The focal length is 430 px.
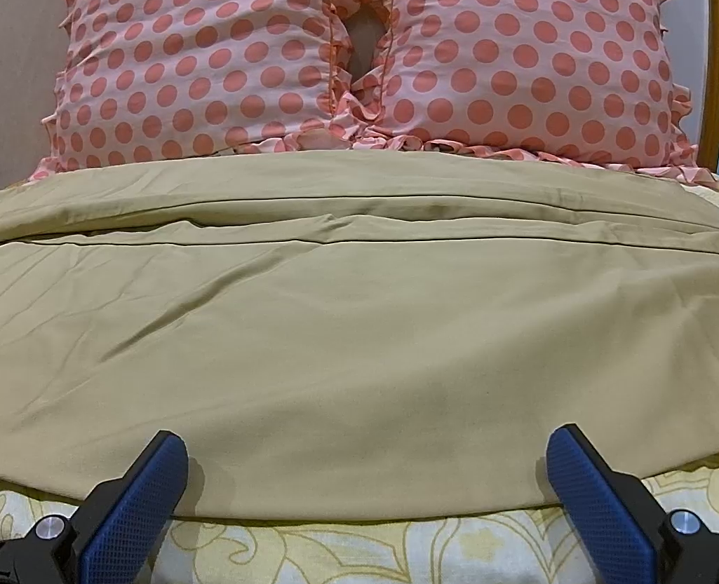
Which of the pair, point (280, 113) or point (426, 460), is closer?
point (426, 460)

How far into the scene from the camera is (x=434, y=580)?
0.262ft

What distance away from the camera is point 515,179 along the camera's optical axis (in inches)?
12.52

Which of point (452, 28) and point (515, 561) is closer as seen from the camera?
point (515, 561)

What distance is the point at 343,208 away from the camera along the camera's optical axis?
269 mm

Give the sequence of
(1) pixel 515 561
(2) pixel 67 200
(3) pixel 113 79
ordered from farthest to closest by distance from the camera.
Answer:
(3) pixel 113 79, (2) pixel 67 200, (1) pixel 515 561

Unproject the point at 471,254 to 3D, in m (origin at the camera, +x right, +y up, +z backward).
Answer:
(0.057, 0.020, -0.217)

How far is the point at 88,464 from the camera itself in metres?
0.105

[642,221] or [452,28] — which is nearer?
[642,221]

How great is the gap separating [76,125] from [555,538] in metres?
0.655

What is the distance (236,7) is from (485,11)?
0.299m

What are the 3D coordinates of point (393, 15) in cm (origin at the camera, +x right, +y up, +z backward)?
(4.2, 35.9, -47.7)

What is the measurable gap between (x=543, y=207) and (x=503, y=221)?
0.035 m

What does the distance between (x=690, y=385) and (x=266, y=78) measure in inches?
19.80

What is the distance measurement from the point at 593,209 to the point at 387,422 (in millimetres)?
240

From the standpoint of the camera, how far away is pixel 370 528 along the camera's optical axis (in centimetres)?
9.3

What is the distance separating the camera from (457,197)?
26.8cm

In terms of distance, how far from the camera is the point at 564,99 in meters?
0.413

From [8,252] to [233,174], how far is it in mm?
200

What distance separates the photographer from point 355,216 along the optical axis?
0.860 ft

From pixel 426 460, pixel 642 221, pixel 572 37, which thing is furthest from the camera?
pixel 572 37

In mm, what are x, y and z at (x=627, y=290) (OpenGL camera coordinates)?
(117, 2, -164)

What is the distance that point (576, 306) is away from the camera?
0.514ft
